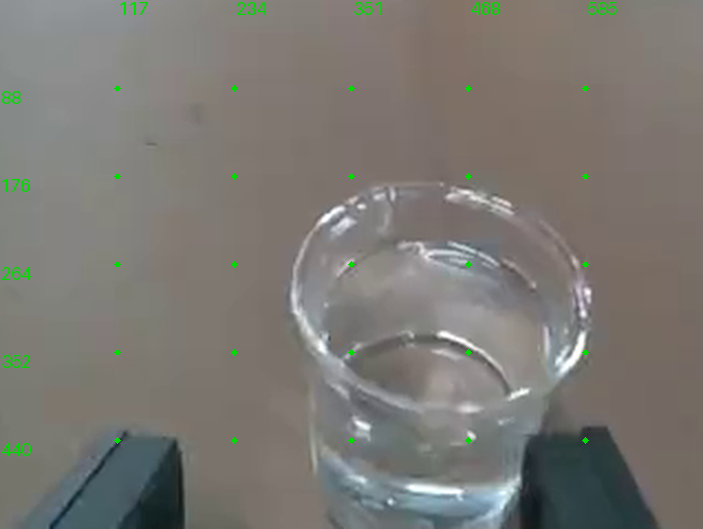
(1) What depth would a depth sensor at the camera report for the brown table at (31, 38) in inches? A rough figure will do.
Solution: 13 inches.
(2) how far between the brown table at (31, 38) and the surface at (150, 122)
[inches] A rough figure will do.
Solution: 3 inches.
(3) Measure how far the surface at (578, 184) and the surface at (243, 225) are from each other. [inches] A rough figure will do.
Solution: 5 inches.
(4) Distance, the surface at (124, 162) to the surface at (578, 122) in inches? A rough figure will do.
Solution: 6 inches.
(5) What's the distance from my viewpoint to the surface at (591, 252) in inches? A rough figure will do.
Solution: 11 inches.
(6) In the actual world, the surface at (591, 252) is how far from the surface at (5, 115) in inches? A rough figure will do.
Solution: 8 inches.
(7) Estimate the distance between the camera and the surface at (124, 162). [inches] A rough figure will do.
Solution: 12 inches.
